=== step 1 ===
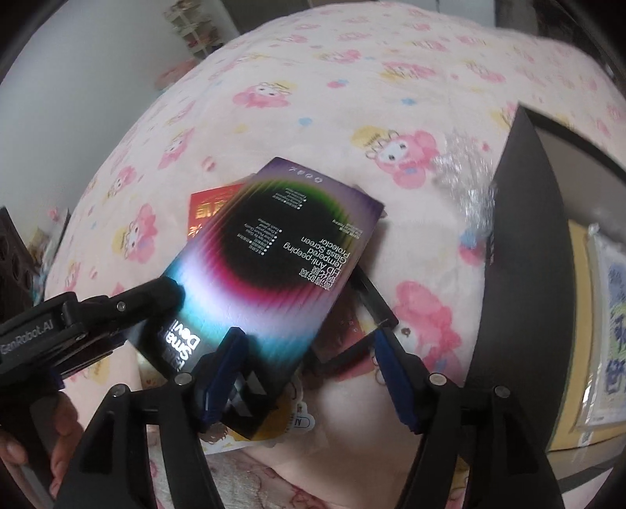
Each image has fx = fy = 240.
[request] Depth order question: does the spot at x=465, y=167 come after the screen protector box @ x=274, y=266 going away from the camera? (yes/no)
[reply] yes
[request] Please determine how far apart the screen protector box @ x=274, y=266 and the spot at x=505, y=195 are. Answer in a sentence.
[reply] The distance is about 18.2 cm.
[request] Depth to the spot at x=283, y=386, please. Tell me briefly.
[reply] 11.7 cm, roughly.
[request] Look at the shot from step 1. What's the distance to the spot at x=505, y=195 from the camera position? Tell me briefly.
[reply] 13.6 cm or so.
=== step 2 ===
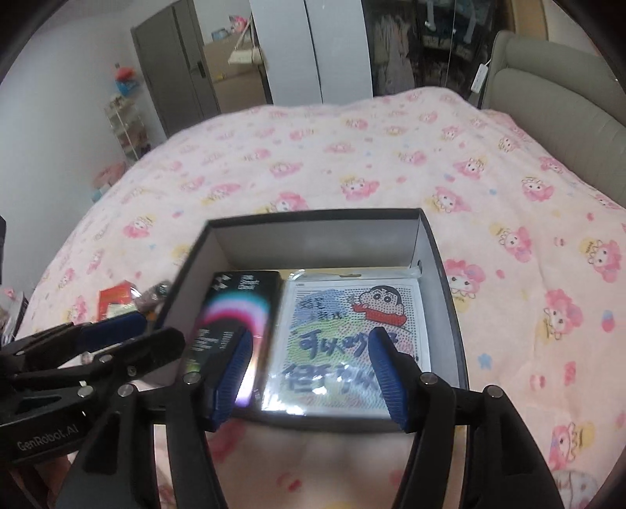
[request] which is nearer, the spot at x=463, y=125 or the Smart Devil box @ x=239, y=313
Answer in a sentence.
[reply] The Smart Devil box @ x=239, y=313 is nearer.
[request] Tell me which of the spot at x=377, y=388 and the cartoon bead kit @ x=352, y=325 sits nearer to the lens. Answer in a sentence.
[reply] That's the spot at x=377, y=388.
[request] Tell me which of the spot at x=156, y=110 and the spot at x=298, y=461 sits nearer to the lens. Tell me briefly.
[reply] The spot at x=298, y=461, I think.
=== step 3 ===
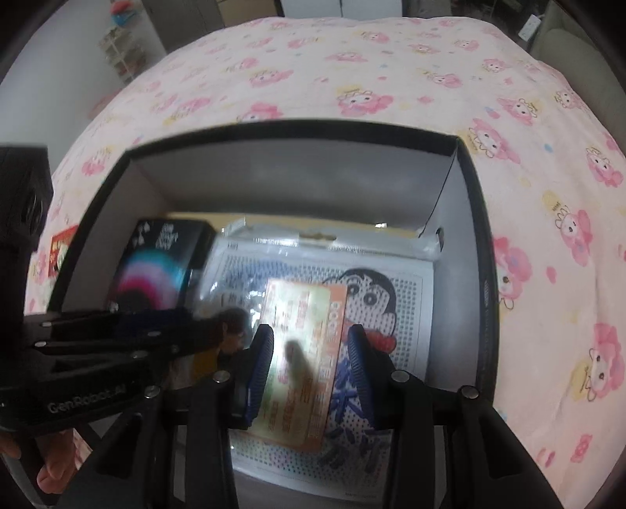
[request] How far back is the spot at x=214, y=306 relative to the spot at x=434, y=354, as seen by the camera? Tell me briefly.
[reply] 3.8 cm behind.
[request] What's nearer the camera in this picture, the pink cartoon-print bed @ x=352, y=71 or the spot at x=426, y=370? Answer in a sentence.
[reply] I'd say the spot at x=426, y=370.
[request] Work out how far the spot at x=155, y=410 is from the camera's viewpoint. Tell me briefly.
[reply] Estimated at 5.5 cm.
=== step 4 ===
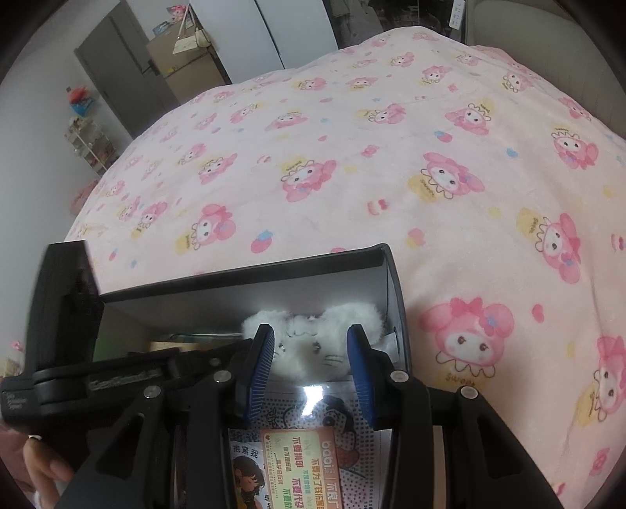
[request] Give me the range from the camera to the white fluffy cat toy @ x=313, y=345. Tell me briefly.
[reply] Depth: 15.7 cm.
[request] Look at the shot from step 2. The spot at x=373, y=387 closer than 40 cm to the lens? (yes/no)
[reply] yes
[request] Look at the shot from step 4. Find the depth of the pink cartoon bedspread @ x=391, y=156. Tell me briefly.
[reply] Around 28.5 cm.
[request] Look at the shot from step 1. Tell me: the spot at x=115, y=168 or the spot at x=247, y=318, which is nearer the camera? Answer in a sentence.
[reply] The spot at x=247, y=318 is the nearer one.
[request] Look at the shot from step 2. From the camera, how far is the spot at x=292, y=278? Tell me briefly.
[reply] Approximately 32.0 cm.
